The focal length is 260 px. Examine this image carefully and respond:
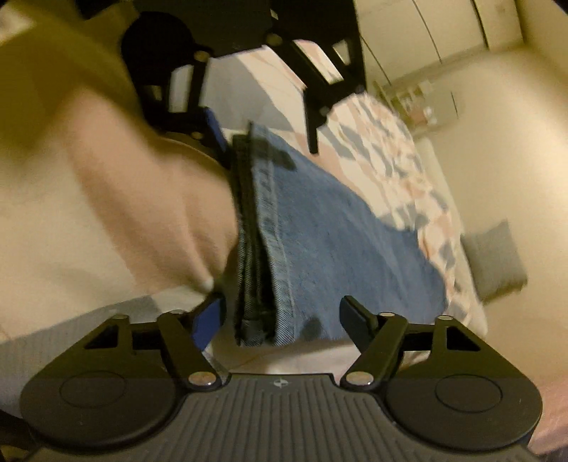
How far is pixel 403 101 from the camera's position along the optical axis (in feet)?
6.775

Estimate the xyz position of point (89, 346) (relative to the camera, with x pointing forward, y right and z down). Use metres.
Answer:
(0.062, -0.059, 0.033)

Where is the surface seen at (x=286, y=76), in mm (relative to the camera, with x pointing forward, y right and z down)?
(341, 11, -245)

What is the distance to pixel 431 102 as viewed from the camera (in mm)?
1870

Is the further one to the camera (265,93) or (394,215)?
(394,215)

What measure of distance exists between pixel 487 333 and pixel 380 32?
7.863 feet

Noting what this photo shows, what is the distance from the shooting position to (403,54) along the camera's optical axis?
5.851ft

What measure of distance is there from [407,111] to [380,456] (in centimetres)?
258.9

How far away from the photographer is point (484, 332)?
3.582 feet

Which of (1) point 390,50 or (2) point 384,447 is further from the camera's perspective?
(1) point 390,50

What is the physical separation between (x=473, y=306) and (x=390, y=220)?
111.3 cm

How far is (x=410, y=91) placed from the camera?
204.5 centimetres

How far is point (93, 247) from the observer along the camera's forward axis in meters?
0.102

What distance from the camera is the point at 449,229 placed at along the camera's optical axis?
41.56 inches

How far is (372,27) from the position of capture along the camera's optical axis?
1.586m

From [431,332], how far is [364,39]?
2.483 meters

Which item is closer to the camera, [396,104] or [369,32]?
[369,32]
